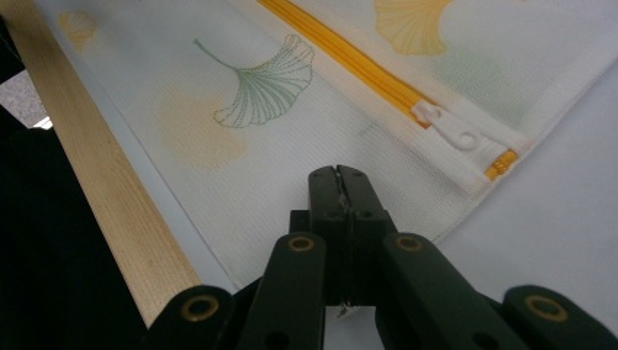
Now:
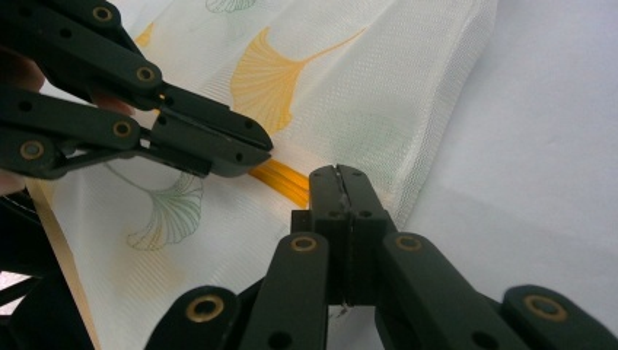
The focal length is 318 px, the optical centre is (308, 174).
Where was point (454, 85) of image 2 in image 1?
[566, 57]
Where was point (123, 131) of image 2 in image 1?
moved
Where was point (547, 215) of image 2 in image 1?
out of view
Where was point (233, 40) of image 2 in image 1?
out of view
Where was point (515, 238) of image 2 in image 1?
[601, 181]
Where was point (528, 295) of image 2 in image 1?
on the gripper
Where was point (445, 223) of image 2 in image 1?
[543, 159]
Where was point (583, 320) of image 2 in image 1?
on the gripper
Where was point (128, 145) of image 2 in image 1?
moved
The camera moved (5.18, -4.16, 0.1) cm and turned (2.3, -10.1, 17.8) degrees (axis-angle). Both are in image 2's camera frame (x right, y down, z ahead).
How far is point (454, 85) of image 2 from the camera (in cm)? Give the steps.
In image 1: (566, 57)
Lens distortion: small
Corrected for the turn = (566, 57) rotated by (-2.3, 10.1, -17.8) degrees = (610, -40)
Shift in x = 610 - 454 = 156 px
Pixels from centre = 610 - 308 = 302 px
Depth = (focal length × move right - pixels from centre × move ahead) / shift = (318 × 5.18 - 302 × 0.1) / 156 = (1647.24 - 30.2) / 156 = 1617.04 / 156 = 10.4 cm
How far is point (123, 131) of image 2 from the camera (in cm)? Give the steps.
In image 1: it moved, so can't triangulate
Depth ≈ 9.6 cm
